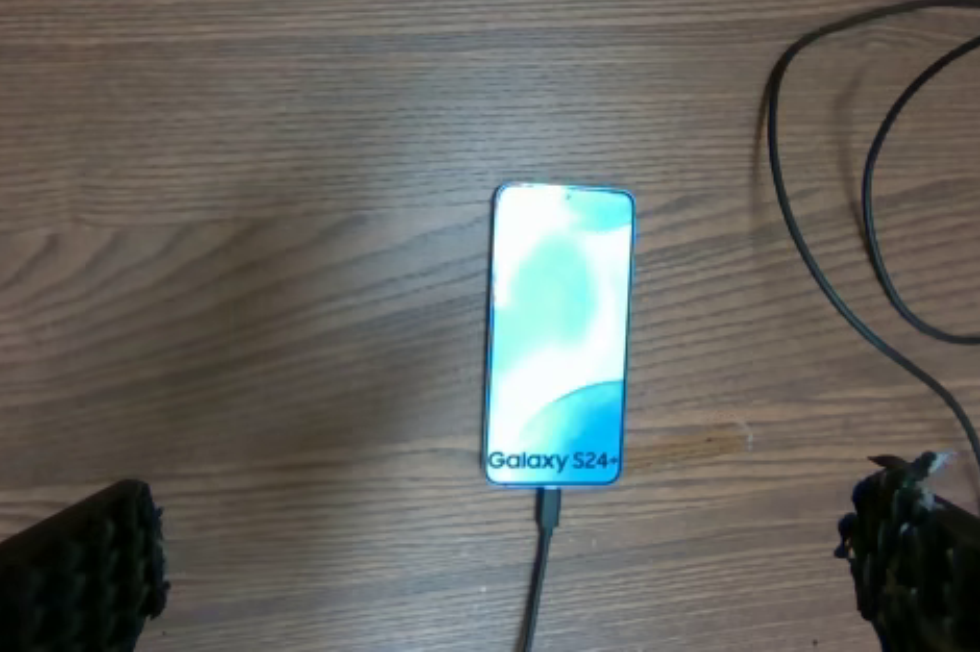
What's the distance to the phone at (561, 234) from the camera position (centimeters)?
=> Approximately 35.3 centimeters.
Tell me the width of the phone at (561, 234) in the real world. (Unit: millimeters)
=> Maybe 74 millimeters.
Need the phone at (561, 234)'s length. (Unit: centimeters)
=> Roughly 15.7 centimeters at its longest.
